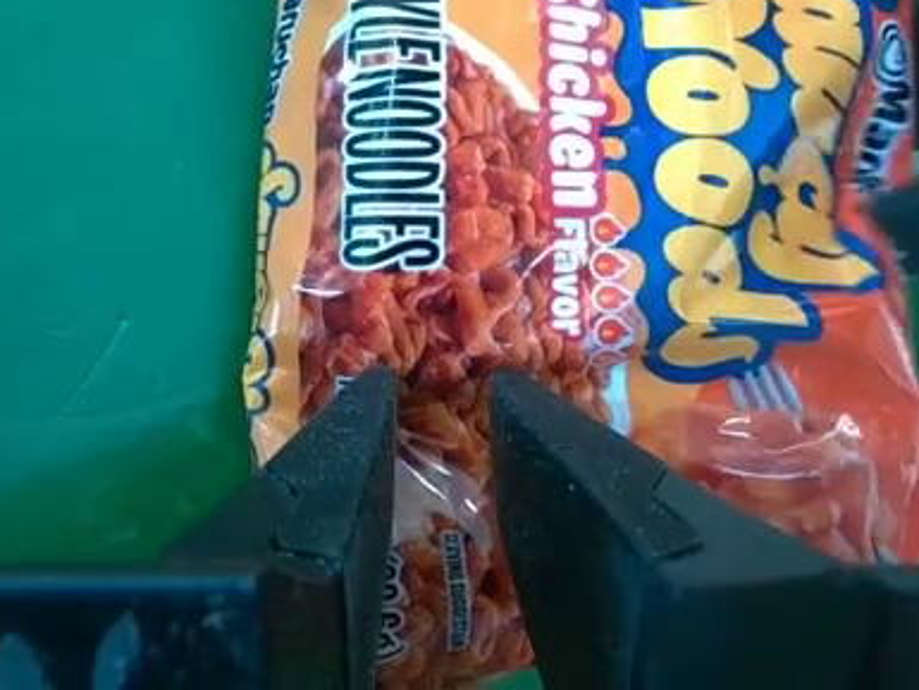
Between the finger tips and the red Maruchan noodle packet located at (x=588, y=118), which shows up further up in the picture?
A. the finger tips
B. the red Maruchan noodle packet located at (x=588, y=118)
B

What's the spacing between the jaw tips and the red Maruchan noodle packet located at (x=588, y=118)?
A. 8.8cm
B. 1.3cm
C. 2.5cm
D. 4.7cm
D

